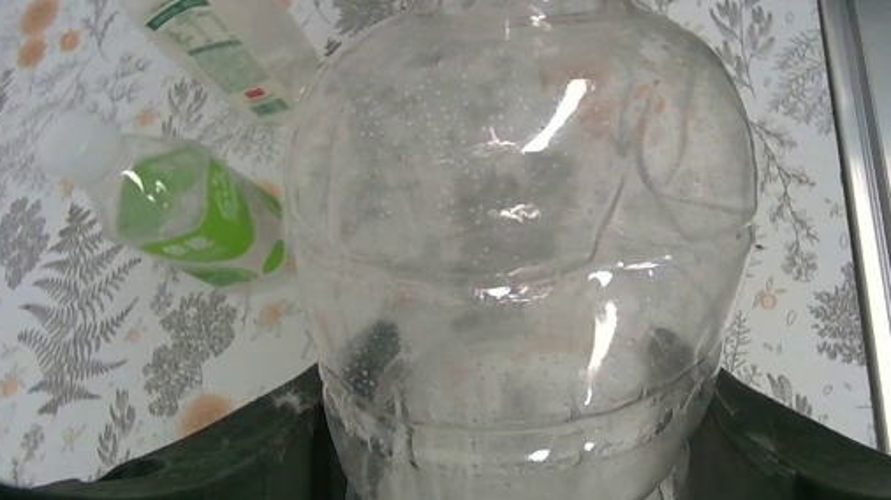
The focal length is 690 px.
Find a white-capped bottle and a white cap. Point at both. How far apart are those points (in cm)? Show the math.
White-capped bottle: pixel (166, 199), depth ≈ 34.3 cm
White cap: pixel (76, 147), depth ≈ 30.8 cm
Offset across the image ≈ 3.2 cm
Depth offset = 34.3 − 30.8 = 3.5 cm
Distance = √(offset across the image² + depth offset²) = √(3.2² + 3.5²) = 4.7 cm
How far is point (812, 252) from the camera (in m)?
0.368
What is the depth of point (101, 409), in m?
0.448
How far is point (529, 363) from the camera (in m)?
0.072
